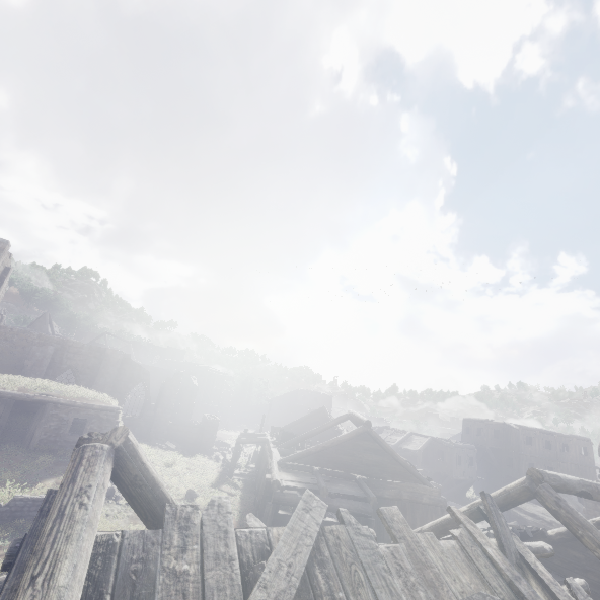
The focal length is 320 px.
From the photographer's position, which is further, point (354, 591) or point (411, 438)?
point (411, 438)

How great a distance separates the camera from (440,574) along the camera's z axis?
4.28 m

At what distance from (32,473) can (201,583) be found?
17816 millimetres

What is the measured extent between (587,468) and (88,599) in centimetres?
5045

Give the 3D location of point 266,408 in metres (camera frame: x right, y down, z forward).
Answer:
(-7.88, 25.81, 75.71)

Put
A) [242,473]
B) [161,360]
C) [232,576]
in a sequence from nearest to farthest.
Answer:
[232,576], [242,473], [161,360]

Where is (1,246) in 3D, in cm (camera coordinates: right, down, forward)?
(-2167, -375, 2380)

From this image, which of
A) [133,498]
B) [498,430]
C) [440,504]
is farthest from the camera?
[498,430]

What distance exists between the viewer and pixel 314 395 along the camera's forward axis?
64.9m

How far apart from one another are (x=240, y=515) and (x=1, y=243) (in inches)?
987

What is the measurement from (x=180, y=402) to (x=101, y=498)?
38.9 meters

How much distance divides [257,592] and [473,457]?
127 ft

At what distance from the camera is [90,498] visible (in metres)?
3.21

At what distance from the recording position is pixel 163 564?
3185 millimetres

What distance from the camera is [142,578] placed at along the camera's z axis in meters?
3.02

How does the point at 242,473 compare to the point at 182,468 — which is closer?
the point at 182,468

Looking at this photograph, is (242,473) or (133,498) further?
(242,473)

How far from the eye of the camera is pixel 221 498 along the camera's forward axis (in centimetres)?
410

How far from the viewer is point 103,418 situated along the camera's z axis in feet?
63.0

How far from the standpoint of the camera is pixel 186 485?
19.3 meters

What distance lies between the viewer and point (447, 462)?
3196cm

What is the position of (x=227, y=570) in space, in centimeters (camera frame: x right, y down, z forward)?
(-74, 278, 332)

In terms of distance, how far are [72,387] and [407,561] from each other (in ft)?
71.5
